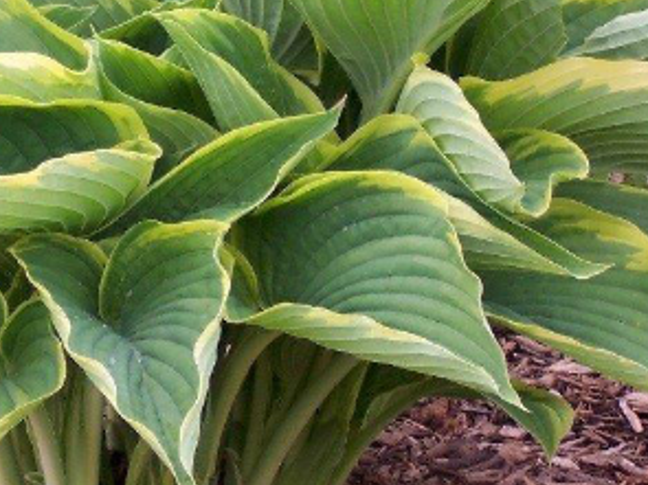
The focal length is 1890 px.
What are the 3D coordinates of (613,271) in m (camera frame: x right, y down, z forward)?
(0.31, 0.03, 2.04)

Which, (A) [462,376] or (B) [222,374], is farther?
(B) [222,374]

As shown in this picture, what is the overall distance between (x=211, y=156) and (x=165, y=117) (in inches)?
3.6

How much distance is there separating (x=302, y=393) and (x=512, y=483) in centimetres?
55

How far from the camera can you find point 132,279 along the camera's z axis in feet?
6.08

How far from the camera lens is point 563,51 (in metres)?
2.14

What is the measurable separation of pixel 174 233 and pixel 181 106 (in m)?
0.25

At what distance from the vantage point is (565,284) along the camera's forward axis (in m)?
2.04

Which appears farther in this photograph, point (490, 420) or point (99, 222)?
point (490, 420)

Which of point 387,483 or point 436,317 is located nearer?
point 436,317

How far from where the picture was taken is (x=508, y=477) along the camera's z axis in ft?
8.61

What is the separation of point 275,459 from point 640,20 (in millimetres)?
658

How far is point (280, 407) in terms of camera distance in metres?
2.22

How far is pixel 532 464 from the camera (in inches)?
105

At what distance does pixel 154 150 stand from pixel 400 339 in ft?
1.00

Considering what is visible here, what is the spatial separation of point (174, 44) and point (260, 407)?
532 millimetres

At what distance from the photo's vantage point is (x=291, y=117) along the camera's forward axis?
187cm

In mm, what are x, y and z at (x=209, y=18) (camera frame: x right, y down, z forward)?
(-115, -226, 1896)

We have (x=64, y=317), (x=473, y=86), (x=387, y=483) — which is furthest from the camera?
(x=387, y=483)

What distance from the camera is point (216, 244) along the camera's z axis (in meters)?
1.74

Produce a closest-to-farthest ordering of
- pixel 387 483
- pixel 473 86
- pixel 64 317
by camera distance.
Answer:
1. pixel 64 317
2. pixel 473 86
3. pixel 387 483

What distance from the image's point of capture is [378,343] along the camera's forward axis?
5.75 ft

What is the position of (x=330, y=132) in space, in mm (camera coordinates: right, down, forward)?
(7, -117, 2010)
